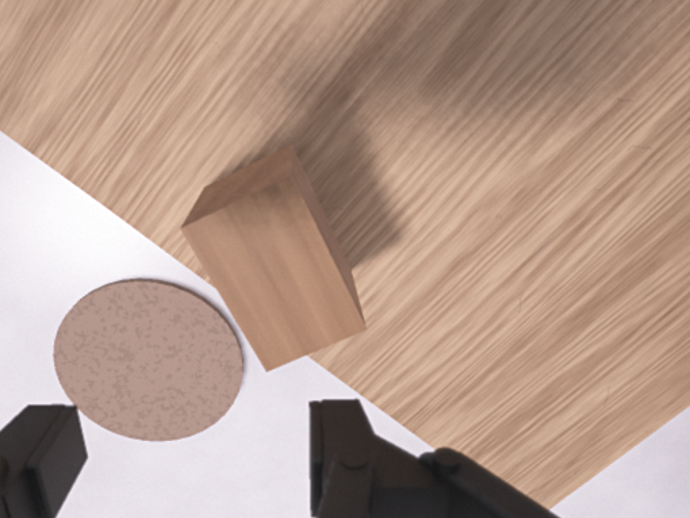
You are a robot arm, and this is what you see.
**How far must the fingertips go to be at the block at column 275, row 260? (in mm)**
88 millimeters

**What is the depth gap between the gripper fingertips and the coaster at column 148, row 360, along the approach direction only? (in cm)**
14.1 centimeters

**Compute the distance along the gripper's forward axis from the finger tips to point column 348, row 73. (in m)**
0.145 meters

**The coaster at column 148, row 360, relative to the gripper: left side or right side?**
Left

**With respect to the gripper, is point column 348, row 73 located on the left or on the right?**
Right

